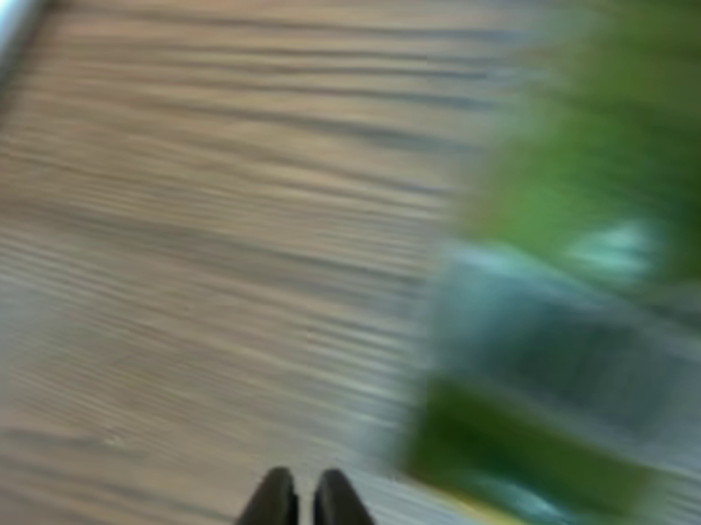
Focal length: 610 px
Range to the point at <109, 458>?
Around 21.8cm.
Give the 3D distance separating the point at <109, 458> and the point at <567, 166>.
Around 18.8cm.
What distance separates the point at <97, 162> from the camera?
Around 17.3cm.
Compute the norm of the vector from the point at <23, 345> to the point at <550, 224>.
Around 19.0cm.
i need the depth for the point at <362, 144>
Around 14.1cm.
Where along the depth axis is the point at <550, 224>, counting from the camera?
Around 13.1cm.
